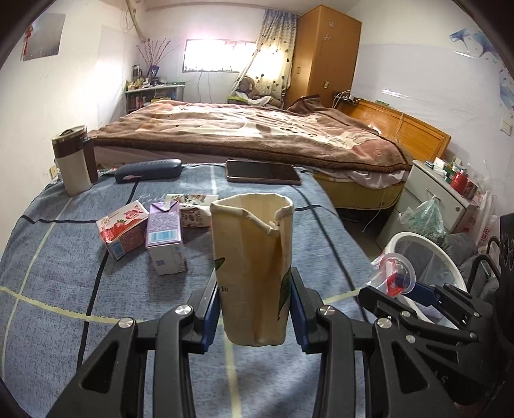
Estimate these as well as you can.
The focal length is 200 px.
Query: If someone blew on the red strawberry carton seen at column 124, row 230 from the side facing the middle of the photo, which way would it drift in the image, left or right?
Result: Left
Query: If a torch held at the camera lights two identical objects, which ends up lit more weakly, the crumpled wrapper or the phone?
Result: The phone
Query: Trimming the image upward from its lower edge, which of the beige paper cup or the phone is the last to be trimmed off?
Result: The phone
Query: If the red strawberry carton seen at column 124, row 230 were slid straight up to the top edge of the photo, would it still be in the right half?
Result: No
